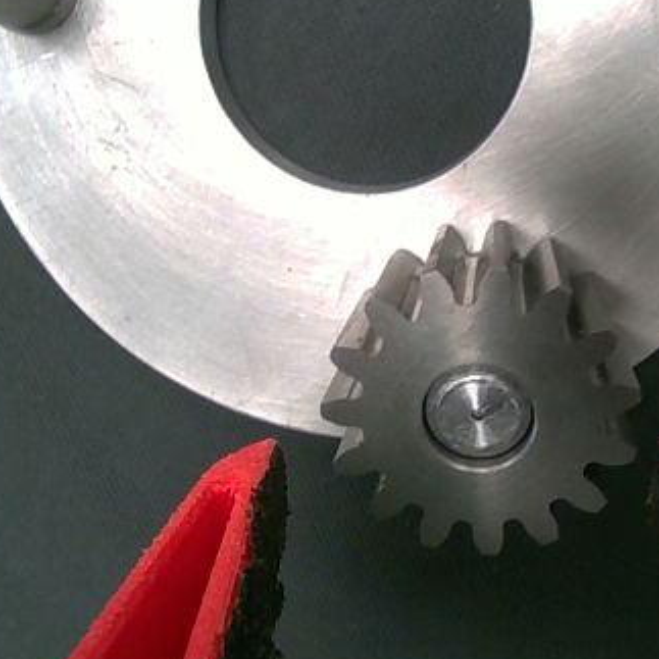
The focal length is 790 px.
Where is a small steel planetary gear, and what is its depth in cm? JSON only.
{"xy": [484, 386], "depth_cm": 10.0}
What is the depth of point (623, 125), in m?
0.12
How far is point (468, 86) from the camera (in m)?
0.12
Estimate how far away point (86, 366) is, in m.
0.14
